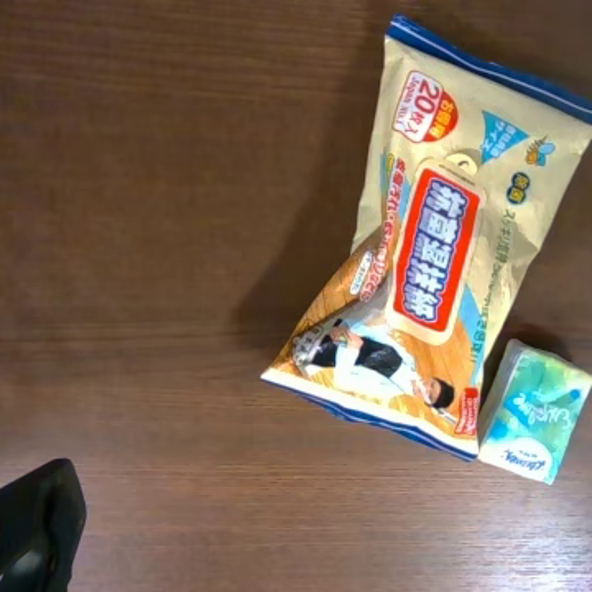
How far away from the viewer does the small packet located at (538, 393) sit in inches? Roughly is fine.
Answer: The depth is 12 inches.
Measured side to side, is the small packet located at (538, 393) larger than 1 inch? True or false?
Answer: true
